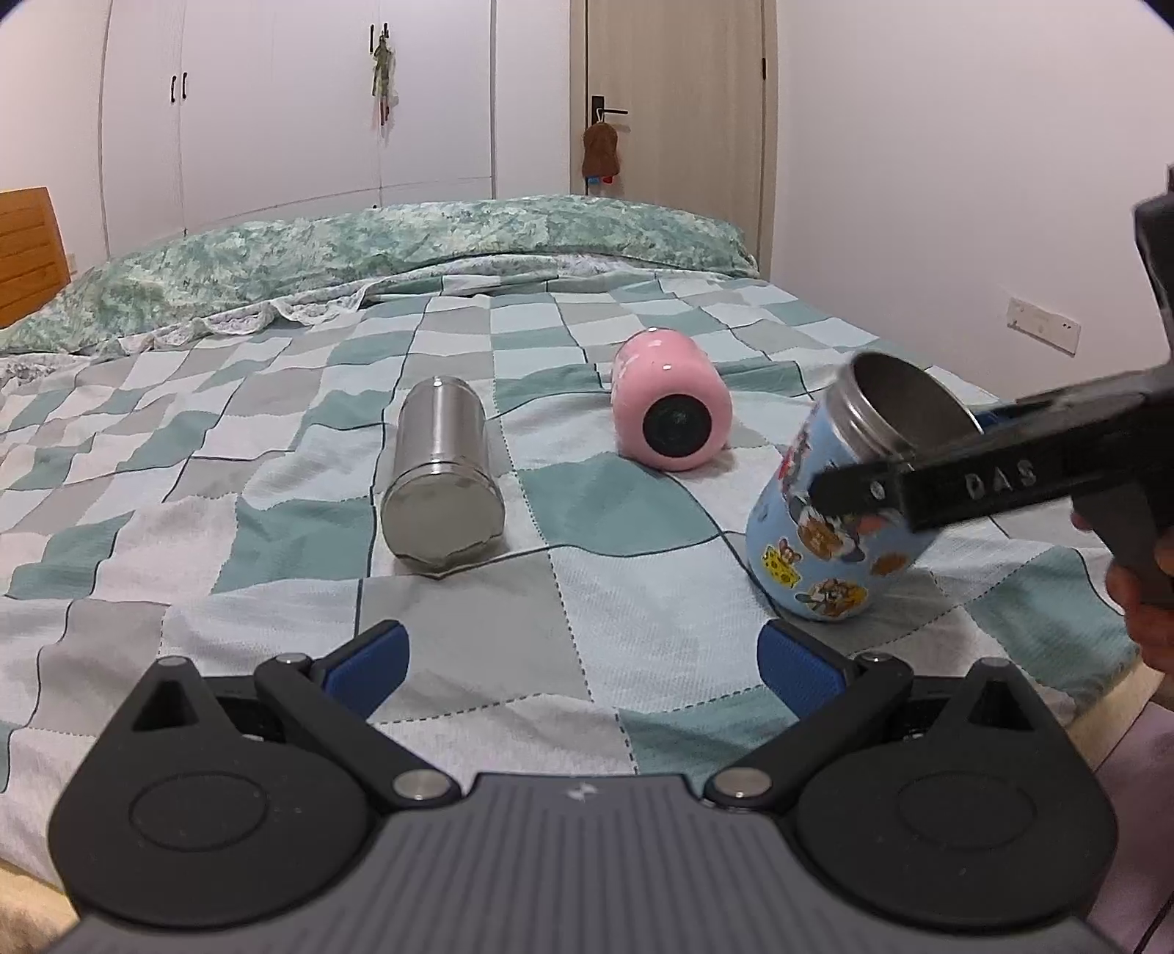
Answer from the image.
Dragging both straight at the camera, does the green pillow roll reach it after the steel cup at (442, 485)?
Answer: Yes.
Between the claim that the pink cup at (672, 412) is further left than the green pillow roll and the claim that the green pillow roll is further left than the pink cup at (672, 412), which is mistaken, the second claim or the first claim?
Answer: The first claim.
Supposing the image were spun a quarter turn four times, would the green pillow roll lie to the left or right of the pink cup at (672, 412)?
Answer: Left.
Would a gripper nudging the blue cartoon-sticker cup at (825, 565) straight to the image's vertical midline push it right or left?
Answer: Left.
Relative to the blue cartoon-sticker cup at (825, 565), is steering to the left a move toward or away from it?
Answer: Away from.
